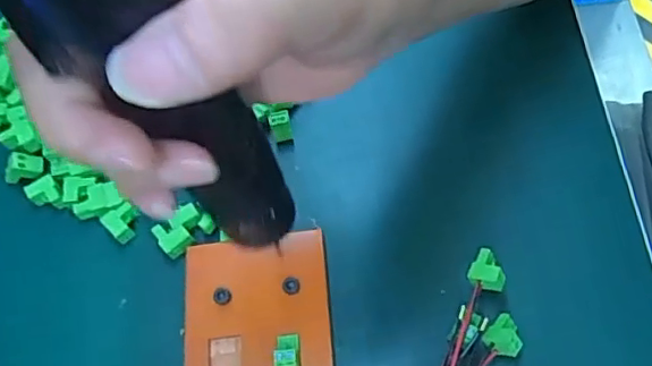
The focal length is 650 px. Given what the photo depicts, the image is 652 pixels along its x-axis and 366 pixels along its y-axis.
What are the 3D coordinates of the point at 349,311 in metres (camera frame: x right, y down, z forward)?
(0.013, 0.069, 0.347)

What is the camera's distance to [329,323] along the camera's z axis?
1.095ft

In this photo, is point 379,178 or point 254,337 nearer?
point 254,337

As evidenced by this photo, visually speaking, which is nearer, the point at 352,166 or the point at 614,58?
the point at 352,166

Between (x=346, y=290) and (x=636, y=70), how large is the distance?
1.050m

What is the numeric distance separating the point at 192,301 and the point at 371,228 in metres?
0.105

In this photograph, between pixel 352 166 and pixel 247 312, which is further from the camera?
pixel 352 166

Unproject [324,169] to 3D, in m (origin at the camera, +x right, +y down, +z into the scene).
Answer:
(0.000, -0.008, 0.371)

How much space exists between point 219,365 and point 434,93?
19.8 centimetres

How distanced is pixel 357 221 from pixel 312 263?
0.142 feet

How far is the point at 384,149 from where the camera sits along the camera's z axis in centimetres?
38.4

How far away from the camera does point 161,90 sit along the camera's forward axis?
0.161m

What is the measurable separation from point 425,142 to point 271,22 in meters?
0.237

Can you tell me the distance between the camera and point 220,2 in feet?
0.533

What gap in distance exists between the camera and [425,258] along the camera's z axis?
37.5cm

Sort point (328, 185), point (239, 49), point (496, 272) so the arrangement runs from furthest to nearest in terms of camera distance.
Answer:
point (328, 185), point (496, 272), point (239, 49)

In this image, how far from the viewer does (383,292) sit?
1.180 ft

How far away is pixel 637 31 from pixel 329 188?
104.7 cm

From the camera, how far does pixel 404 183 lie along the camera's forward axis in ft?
1.263

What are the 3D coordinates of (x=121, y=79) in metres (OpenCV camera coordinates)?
(-0.047, -0.024, 0.160)

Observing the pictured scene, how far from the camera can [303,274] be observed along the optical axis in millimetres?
342

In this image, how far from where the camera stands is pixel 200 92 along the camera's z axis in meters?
0.165

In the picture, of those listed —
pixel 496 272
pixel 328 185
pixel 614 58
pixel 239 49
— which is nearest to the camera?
pixel 239 49
